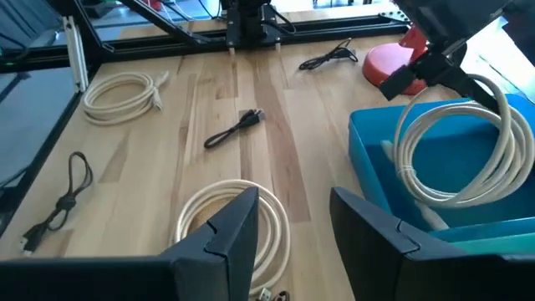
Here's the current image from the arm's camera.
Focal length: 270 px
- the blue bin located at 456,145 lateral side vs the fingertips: Right.
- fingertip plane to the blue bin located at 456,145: 29.6 centimeters.
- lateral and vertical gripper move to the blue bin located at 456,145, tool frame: Right 27.1 centimeters, down 8.3 centimeters.
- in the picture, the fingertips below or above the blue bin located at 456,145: Below.
